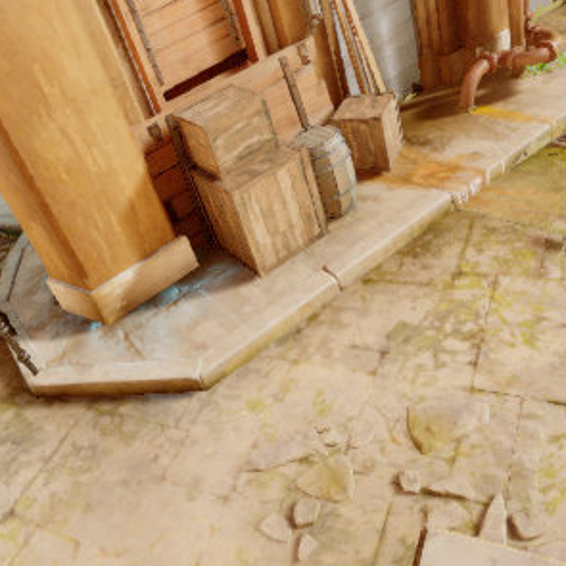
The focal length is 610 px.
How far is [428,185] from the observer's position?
247 inches

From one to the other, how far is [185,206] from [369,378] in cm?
261

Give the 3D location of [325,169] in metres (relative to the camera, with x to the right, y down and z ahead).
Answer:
(0.38, -1.09, 5.79)

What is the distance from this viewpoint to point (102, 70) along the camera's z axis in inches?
192

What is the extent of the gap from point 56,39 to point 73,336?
276cm

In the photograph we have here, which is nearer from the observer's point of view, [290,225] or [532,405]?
[532,405]

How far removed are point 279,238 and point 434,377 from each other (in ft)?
6.29

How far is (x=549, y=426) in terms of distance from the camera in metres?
4.18

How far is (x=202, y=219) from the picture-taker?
20.7ft

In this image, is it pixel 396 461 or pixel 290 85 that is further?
pixel 290 85

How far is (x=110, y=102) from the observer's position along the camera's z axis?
5017 millimetres

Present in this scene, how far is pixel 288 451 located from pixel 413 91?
5245 millimetres

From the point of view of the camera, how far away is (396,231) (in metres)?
5.78

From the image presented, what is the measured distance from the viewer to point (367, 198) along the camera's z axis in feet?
20.9

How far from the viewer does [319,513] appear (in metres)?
4.09

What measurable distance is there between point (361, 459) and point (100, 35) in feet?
13.1

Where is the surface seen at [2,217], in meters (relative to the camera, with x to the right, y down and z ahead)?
(-3.91, -0.92, 8.21)

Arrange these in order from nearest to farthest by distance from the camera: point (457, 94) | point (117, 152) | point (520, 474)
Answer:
point (520, 474) → point (117, 152) → point (457, 94)

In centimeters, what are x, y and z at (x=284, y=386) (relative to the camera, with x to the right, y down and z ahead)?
(0, 80, 495)

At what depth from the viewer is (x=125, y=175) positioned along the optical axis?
212 inches

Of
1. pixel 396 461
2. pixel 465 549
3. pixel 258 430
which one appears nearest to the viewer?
pixel 465 549

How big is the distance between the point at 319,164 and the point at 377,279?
1.22 m

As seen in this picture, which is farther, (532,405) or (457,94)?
(457,94)
